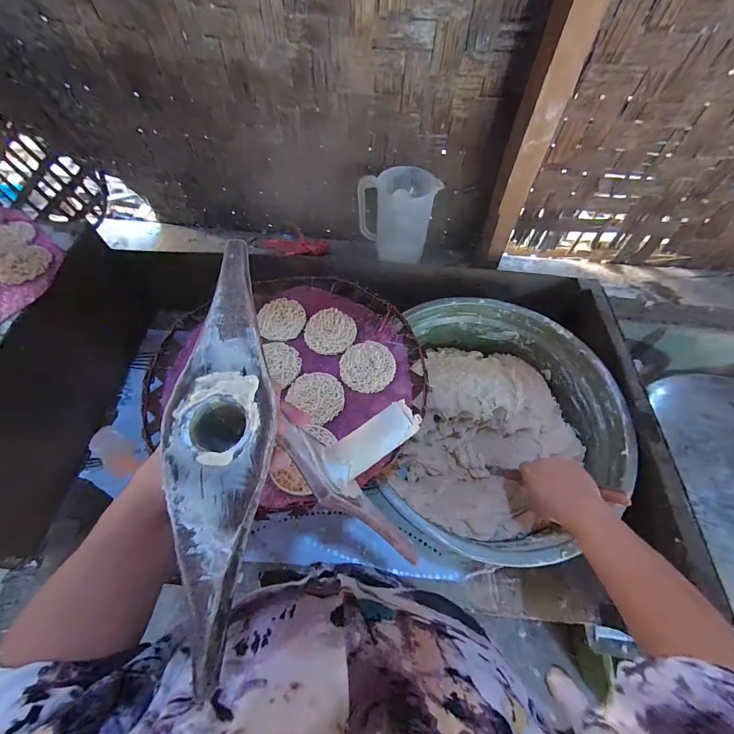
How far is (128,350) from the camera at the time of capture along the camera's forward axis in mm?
771

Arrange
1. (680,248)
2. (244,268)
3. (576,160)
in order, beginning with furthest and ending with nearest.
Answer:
1. (680,248)
2. (576,160)
3. (244,268)

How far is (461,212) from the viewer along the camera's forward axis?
71.8 centimetres

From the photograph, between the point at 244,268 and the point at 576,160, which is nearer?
the point at 244,268

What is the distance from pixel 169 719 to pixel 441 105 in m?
0.768

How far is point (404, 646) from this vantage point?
25.5cm

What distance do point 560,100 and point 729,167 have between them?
408 mm

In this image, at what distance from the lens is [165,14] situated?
0.499 metres

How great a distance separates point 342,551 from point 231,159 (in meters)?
0.775

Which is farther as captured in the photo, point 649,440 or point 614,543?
point 649,440

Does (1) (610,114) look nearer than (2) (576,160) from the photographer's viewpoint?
Yes

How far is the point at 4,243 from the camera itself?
567 mm

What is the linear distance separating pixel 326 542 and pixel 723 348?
97.6 centimetres

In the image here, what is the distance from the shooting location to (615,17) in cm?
46.5

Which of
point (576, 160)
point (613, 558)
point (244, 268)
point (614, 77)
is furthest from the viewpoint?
point (576, 160)

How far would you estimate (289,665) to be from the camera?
0.790 feet

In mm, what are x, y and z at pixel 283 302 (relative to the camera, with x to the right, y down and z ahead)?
(-135, -104, 555)

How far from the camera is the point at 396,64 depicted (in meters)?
0.516

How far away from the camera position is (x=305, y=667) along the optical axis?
240mm

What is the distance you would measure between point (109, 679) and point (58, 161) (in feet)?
2.979

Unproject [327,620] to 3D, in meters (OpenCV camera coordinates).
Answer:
(-0.031, 0.201, 0.272)

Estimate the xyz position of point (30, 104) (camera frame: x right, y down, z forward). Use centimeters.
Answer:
(-63.1, -49.2, 64.2)

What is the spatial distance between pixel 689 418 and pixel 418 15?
2.484 ft
